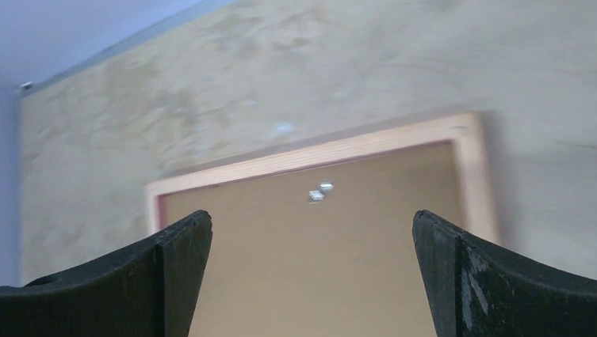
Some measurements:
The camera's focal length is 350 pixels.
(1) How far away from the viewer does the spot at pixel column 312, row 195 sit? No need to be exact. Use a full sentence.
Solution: The spot at pixel column 312, row 195 has a depth from the camera of 29cm.
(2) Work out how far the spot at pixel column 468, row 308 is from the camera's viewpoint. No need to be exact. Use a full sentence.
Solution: The camera sees the spot at pixel column 468, row 308 at a depth of 9cm.
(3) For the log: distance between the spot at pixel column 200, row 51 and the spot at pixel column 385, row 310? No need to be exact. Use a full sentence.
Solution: From the spot at pixel column 200, row 51 to the spot at pixel column 385, row 310 it is 32cm.
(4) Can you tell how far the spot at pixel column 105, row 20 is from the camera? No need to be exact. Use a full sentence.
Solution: Seen from the camera, the spot at pixel column 105, row 20 lies at a depth of 42cm.
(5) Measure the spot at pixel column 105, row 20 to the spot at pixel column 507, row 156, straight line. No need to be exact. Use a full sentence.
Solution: As the crow flies, the spot at pixel column 105, row 20 to the spot at pixel column 507, row 156 is 45cm.
